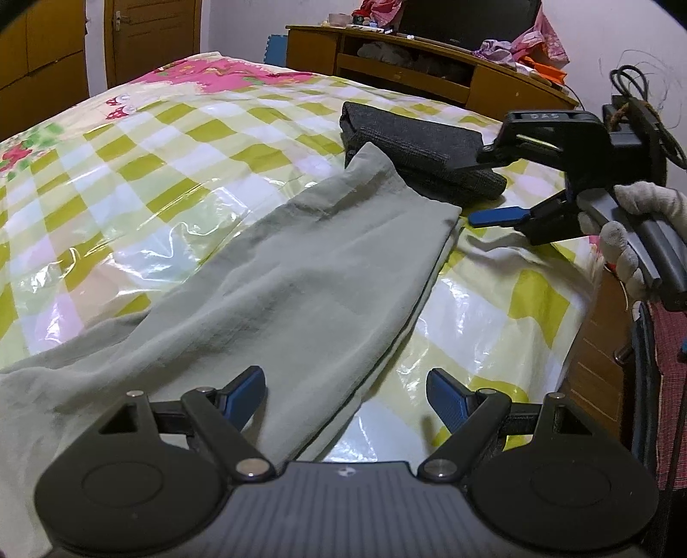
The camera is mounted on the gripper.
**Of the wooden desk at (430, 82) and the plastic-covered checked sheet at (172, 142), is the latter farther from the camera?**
No

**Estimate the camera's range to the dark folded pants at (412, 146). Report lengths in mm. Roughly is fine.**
Roughly 308mm.

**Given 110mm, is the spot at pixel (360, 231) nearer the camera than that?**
No

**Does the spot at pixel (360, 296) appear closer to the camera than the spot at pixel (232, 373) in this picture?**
No

